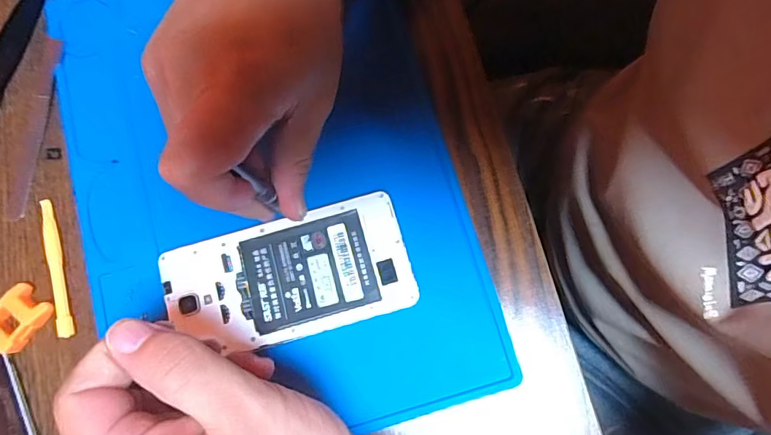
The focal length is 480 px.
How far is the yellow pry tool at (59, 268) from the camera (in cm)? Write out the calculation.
Edge pixels: (46, 199), (66, 338)
Real span across the view ≈ 8.5 cm
Span in the image = √((66 - 46)² + (338 - 199)²) = 140 px
Distance = focal length · real span / span in the image = 480 · 8.5 / 140 = 29.1 cm
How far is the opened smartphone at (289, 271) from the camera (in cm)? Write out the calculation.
Edge pixels: (167, 314), (406, 246)
Real span across the view ≈ 14.4 cm
Span in the image = √((406 - 167)² + (314 - 246)²) = 248 px
Distance = focal length · real span / span in the image = 480 · 14.4 / 248 = 27.9 cm
